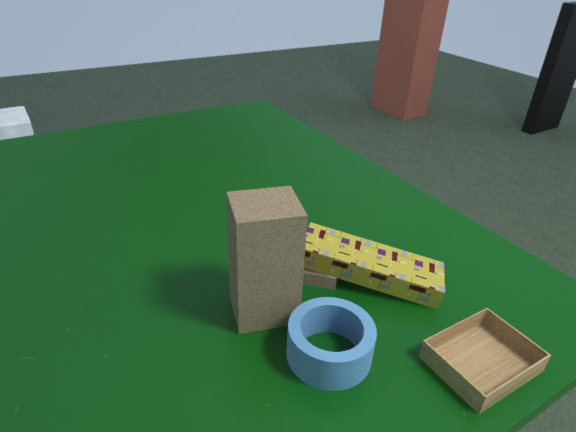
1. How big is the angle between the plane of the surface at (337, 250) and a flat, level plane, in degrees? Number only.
8
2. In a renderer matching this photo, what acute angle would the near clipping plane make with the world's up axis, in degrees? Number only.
32
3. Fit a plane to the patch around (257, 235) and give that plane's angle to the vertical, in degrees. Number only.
0
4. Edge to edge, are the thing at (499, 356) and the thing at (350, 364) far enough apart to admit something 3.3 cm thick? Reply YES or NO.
YES.
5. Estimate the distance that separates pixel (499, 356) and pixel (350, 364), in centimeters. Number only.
21.0
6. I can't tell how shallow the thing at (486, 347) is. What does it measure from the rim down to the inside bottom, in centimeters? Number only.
2.7
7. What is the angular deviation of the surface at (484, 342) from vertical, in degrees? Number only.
90
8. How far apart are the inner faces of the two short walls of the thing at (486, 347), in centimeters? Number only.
11.5
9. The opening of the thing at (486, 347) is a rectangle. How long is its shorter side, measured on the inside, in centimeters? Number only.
8.9
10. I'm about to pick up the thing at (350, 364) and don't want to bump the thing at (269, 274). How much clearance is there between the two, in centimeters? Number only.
0.9
